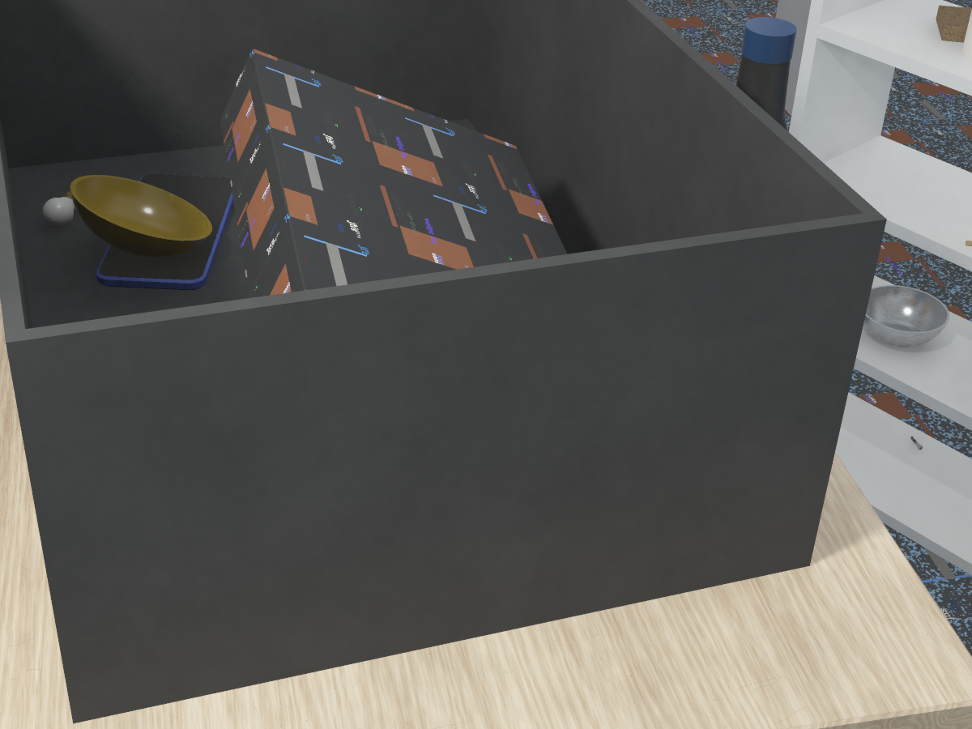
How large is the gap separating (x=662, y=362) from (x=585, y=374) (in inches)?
1.57

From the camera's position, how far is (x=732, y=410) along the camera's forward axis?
726 millimetres

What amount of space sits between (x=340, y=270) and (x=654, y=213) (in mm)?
262

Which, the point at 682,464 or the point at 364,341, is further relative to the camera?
the point at 682,464

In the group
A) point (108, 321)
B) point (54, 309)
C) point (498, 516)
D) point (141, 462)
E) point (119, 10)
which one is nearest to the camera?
point (108, 321)

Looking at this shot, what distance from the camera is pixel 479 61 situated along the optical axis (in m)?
1.214

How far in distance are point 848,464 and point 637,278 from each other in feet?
5.323

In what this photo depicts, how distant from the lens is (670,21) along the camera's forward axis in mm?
3709

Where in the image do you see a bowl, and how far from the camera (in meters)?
(138,215), 1.066 meters

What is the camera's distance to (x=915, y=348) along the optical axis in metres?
2.067

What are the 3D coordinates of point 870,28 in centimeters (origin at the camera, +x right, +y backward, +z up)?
(49.5, -187.8, 43.2)

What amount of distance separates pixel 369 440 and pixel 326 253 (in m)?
0.127

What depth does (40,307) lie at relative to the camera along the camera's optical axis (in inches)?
39.14

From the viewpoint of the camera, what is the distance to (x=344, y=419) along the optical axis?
2.136ft

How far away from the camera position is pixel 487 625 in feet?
2.480

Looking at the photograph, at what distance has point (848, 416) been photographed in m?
2.300

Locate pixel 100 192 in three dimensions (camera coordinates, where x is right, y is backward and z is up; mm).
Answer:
(-278, -1052, 124)

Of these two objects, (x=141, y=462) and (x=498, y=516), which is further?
(x=498, y=516)
